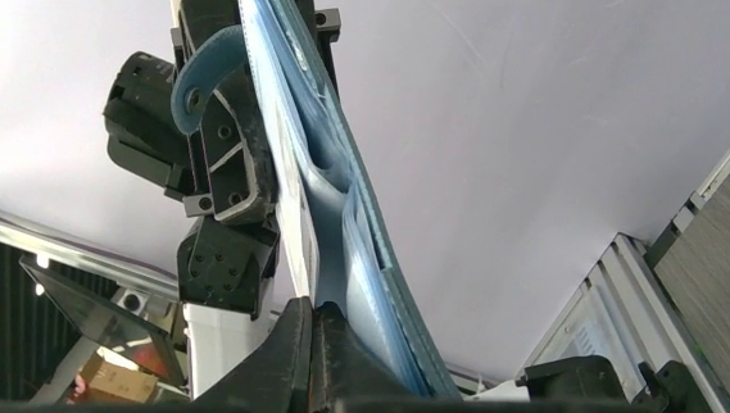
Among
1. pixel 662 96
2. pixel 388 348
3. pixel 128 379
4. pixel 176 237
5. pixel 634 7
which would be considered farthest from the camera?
pixel 128 379

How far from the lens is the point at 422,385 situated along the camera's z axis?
10.0cm

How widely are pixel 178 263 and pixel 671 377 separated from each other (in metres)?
0.441

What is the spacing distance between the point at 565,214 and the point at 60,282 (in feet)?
2.034

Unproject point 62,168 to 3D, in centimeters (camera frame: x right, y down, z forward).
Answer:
(-40.5, -5.1, 71.5)

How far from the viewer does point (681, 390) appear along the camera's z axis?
0.489 metres

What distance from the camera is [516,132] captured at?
2.141 ft

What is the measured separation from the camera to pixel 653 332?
1.857 ft

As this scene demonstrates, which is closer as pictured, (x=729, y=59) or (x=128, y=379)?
(x=729, y=59)

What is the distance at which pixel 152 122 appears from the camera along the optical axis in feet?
1.053

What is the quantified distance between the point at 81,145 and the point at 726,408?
0.738 m

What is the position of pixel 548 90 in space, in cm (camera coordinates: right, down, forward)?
(19.7, -12.5, 62.8)

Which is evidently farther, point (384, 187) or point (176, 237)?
point (176, 237)

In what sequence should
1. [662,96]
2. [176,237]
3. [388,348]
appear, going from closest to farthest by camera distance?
1. [388,348]
2. [662,96]
3. [176,237]

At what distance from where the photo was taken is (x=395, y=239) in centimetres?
73.2

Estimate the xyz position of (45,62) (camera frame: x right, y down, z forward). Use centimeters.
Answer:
(-38.4, -17.3, 64.7)

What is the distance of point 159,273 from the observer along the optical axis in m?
0.771

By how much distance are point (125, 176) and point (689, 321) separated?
658 mm

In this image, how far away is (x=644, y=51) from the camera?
602mm

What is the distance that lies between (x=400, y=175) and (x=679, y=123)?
1.005 ft

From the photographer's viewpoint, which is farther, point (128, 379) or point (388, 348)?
point (128, 379)

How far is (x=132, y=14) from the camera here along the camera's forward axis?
0.613 meters

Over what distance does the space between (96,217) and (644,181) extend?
0.703m
